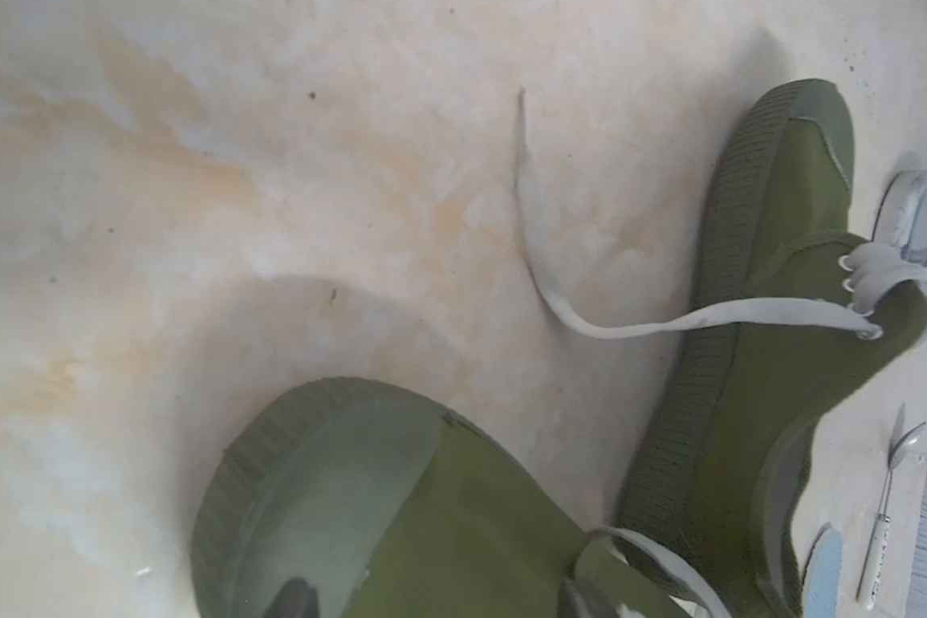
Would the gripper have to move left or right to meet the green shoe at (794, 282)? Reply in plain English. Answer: The green shoe at (794, 282) is positioned to the gripper's right.
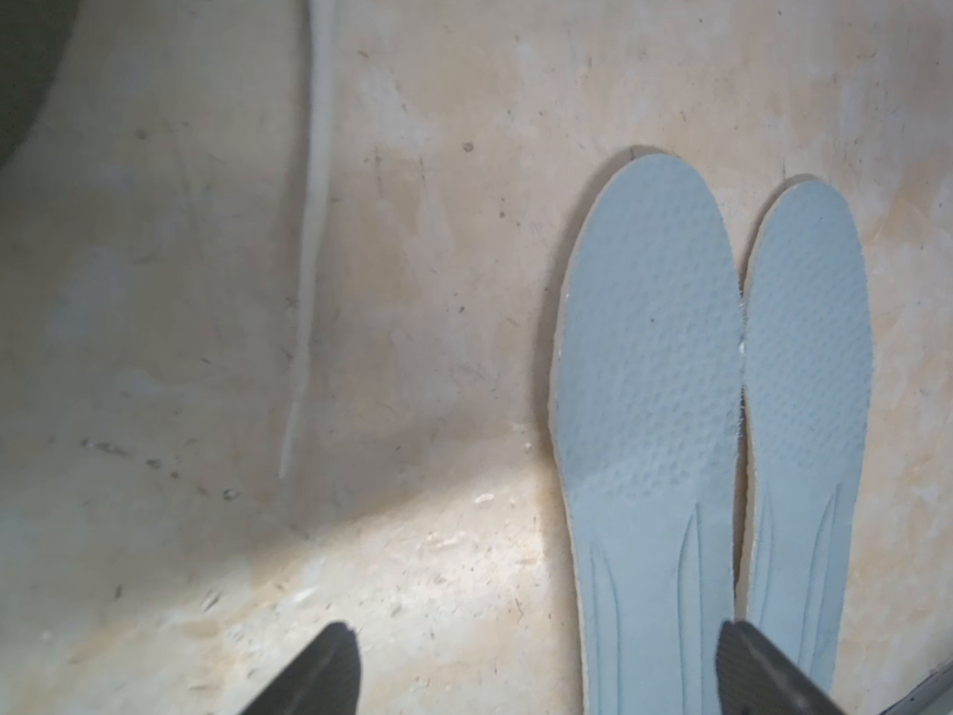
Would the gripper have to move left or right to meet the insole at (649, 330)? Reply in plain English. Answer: The insole at (649, 330) is positioned to the gripper's right.
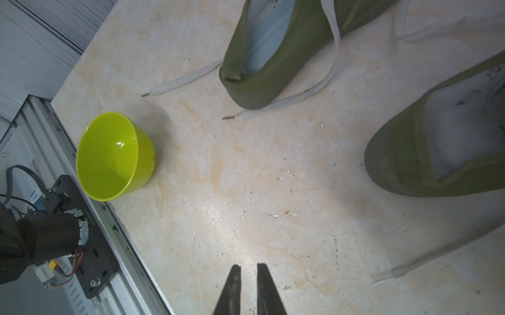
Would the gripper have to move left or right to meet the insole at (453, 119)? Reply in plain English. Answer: The insole at (453, 119) is positioned to the gripper's right.
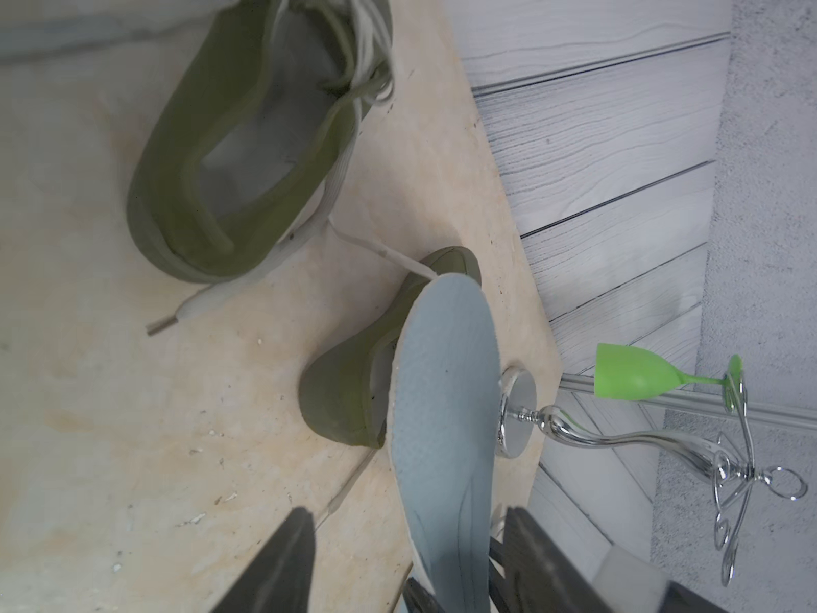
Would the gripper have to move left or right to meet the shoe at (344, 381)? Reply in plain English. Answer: The shoe at (344, 381) is positioned to the gripper's left.
